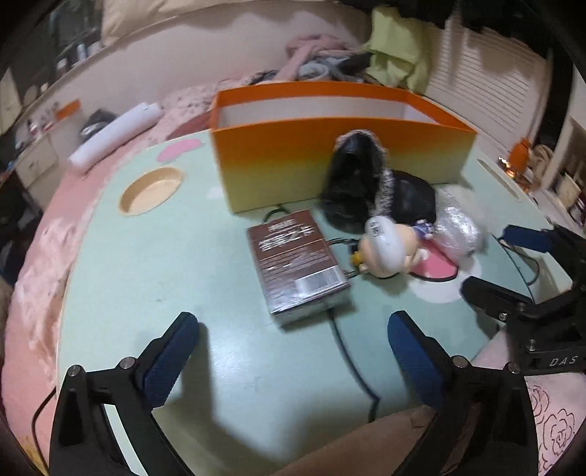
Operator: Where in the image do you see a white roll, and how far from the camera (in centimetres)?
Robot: x=114, y=136, 66.7 cm
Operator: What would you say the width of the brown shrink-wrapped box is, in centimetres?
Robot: 3.8 cm
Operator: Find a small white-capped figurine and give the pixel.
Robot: x=385, y=249
